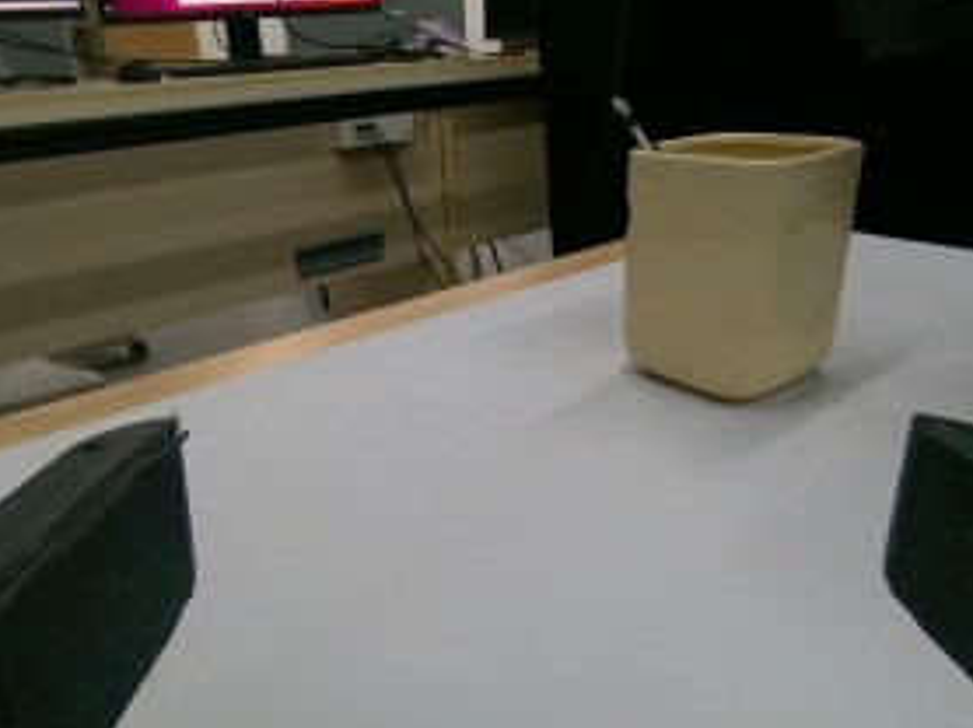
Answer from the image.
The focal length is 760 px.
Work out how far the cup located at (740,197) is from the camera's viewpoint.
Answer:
Its depth is about 30.7 cm.
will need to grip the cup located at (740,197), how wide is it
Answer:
9.5 cm wide.
